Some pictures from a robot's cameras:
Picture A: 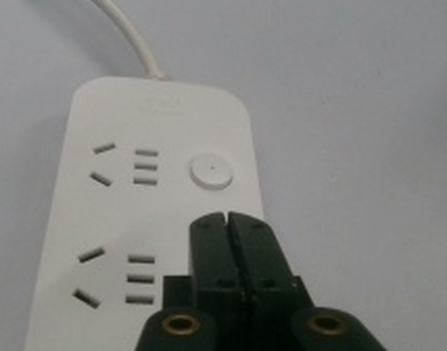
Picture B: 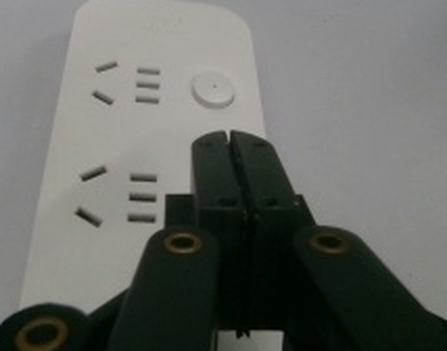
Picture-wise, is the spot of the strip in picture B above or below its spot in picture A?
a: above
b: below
a
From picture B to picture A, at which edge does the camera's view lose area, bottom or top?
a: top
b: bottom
b
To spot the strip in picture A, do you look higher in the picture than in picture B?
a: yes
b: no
b
